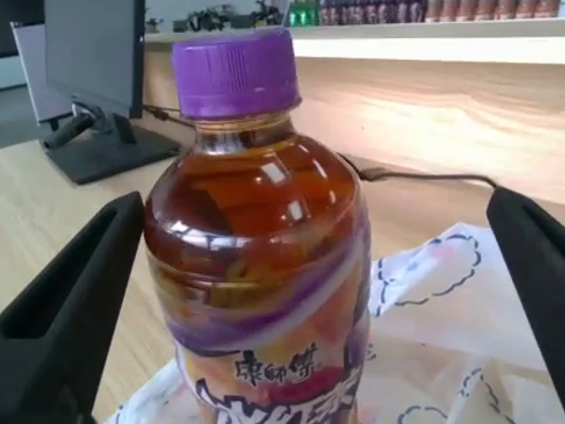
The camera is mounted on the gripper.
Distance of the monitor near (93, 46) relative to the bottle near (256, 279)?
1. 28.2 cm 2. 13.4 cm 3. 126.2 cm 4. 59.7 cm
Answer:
4
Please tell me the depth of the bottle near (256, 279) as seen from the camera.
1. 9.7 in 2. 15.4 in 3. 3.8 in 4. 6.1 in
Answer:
3
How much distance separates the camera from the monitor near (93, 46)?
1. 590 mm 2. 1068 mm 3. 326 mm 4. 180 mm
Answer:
1
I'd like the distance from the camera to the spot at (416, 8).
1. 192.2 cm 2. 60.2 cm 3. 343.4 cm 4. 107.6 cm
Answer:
1
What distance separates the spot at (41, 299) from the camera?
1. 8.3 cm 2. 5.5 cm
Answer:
1
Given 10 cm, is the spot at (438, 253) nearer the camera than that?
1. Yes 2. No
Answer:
2
